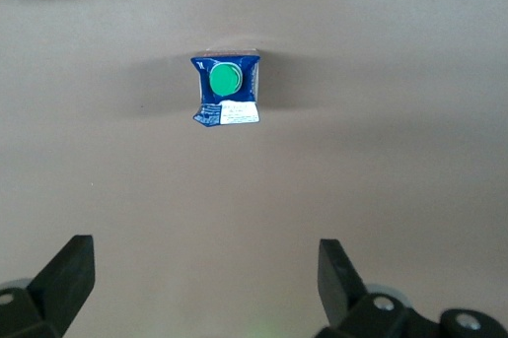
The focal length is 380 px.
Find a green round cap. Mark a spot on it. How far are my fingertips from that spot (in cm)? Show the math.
Where the fingertips would meet: pixel (206, 260), depth ≈ 16.4 cm
Green round cap: pixel (226, 76), depth ≈ 37.6 cm
Ahead = object depth - fingertip depth = 37.6 - 16.4 = 21.2 cm
Right of the fingertips ≈ 0.6 cm
Down from the fingertips ≈ -10.1 cm
Straight-line distance = sqrt(ahead^2 + right^2 + down^2) = sqrt(21.2^2 + 0.6^2 + (-10.1)^2) = 23.5 cm
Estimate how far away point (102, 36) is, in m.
0.572
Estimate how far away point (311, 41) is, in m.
0.568
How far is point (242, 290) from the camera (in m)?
0.656
